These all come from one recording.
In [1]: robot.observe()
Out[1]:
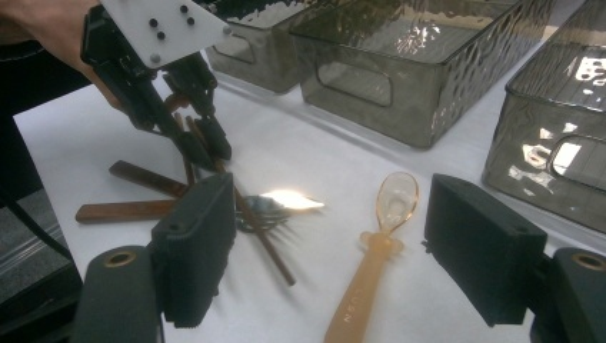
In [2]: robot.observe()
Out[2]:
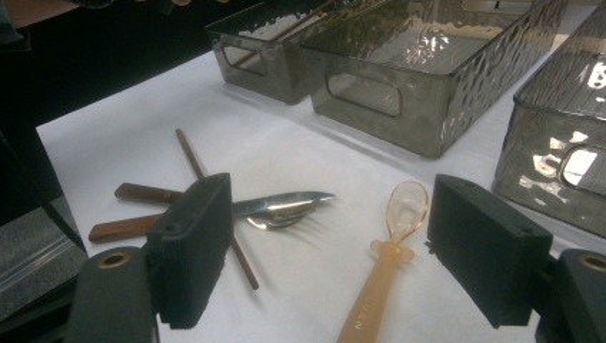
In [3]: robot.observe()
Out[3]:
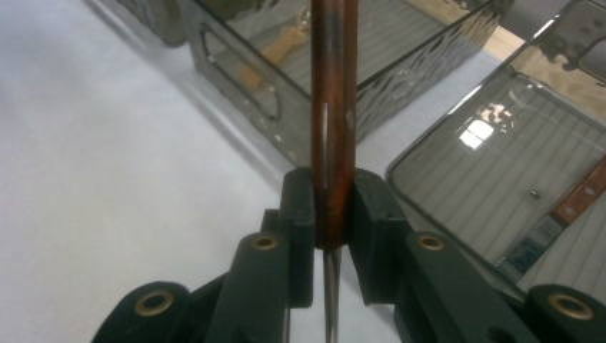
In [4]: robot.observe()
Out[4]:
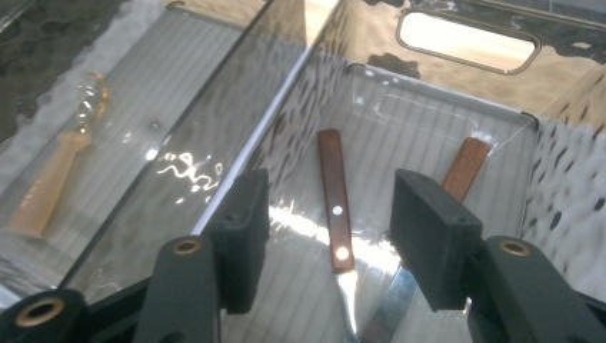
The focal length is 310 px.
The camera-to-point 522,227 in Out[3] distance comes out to 21.9 centimetres.
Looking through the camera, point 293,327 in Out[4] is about 18.1 centimetres away.
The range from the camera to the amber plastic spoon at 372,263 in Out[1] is 18.6 centimetres.
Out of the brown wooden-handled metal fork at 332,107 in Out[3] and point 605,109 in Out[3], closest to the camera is the brown wooden-handled metal fork at 332,107 in Out[3].
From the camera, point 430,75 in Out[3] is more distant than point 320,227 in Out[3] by 15.7 centimetres.
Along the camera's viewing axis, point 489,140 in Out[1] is 25.5 centimetres out.
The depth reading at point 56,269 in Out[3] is 17.7 centimetres.
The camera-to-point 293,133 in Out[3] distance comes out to 19.6 centimetres.
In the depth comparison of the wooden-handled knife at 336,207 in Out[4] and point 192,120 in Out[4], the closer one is point 192,120 in Out[4].
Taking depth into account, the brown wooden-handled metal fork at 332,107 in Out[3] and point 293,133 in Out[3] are 11.0 centimetres apart.
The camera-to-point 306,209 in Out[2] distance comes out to 24.2 centimetres.
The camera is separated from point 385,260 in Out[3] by 7.6 centimetres.
